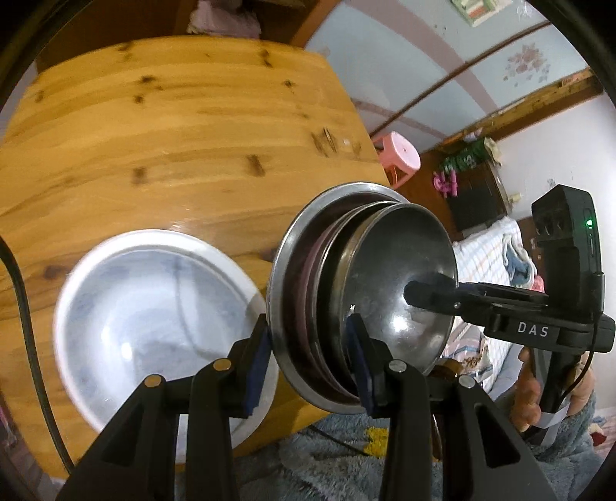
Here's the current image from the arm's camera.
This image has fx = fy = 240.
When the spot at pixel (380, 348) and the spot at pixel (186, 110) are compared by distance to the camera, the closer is the spot at pixel (380, 348).
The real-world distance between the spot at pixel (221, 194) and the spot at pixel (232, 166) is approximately 1.4 inches.
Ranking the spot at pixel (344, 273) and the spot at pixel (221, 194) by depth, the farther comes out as the spot at pixel (221, 194).
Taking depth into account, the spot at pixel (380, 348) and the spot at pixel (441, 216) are 77.3 inches apart.
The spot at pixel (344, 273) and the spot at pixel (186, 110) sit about 10.3 inches from each other.
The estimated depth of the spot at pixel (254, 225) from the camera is 8.9 inches.
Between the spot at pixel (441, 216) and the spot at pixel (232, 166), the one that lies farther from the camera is the spot at pixel (441, 216).
